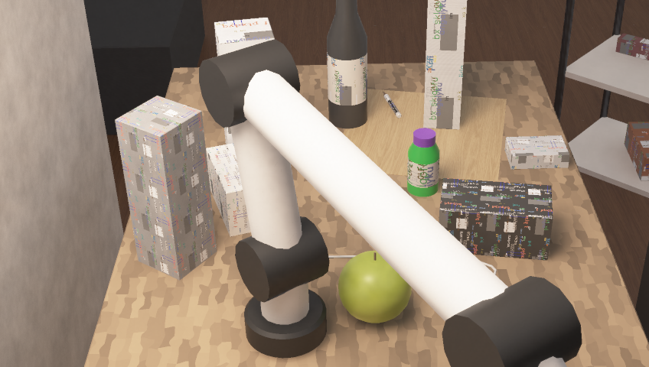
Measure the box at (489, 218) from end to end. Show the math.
Actual size ≈ 13.4 cm
Edge pixels: (439, 215), (552, 223)
Apparent size = √((552 - 439)² + (223 - 215)²) = 113 px
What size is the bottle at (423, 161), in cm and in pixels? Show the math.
Actual size ≈ 9.5 cm
Edge pixels: (422, 196), (424, 128)
Apparent size = √((424 - 422)² + (196 - 128)²) = 68 px
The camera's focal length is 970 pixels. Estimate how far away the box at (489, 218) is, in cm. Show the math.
Depth = focal length × actual size / apparent size = 970 × 13.4 / 113 = 115.0 cm
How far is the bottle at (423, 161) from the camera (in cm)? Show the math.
Depth = focal length × actual size / apparent size = 970 × 9.5 / 68 = 135.5 cm
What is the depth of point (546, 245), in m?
1.177
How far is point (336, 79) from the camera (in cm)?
143.3
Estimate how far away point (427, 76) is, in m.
1.422
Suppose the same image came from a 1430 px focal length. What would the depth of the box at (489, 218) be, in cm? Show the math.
Depth = focal length × actual size / apparent size = 1430 × 13.4 / 113 = 169.6 cm
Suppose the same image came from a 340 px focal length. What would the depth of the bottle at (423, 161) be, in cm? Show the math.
Depth = focal length × actual size / apparent size = 340 × 9.5 / 68 = 47.5 cm
